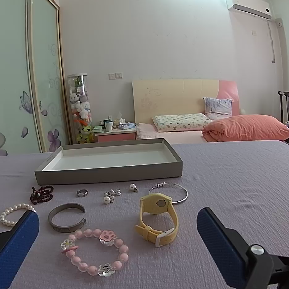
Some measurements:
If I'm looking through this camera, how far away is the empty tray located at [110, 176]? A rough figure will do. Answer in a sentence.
In camera coordinates, the empty tray located at [110, 176] has a depth of 387 millimeters.
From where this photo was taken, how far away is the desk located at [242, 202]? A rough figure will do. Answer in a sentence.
Looking through the camera, the desk located at [242, 202] is about 296 millimeters away.
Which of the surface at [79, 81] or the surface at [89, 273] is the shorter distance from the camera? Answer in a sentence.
Of the surface at [79, 81] and the surface at [89, 273], nearest the camera position is the surface at [89, 273].
